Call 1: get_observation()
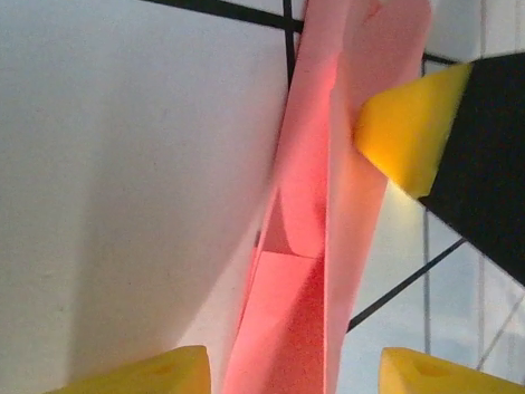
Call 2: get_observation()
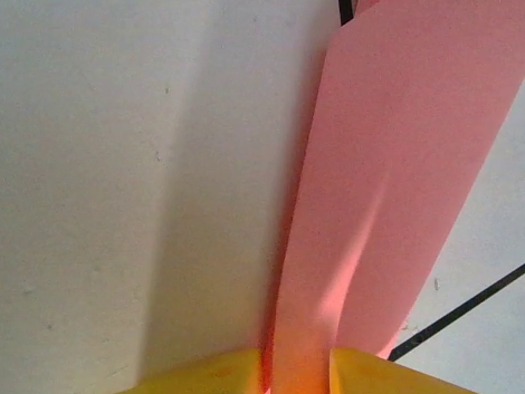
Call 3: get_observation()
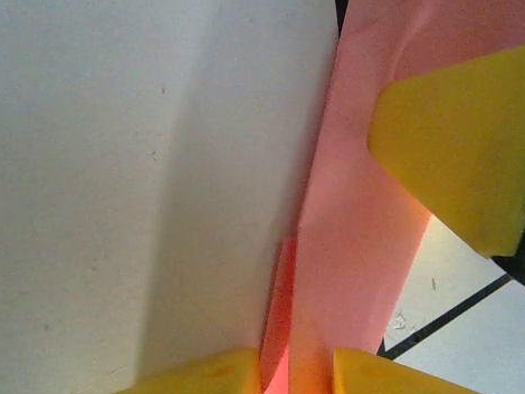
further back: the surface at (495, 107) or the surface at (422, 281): the surface at (422, 281)
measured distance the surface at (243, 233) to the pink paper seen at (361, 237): 3.1 centimetres
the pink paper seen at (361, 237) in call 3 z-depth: 10.4 centimetres
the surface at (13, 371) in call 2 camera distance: 6.8 centimetres
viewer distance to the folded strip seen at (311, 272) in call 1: 13.2 centimetres
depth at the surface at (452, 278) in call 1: 24.3 centimetres
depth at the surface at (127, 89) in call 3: 7.5 centimetres
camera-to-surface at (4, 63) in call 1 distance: 7.1 centimetres
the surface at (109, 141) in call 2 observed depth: 7.3 centimetres
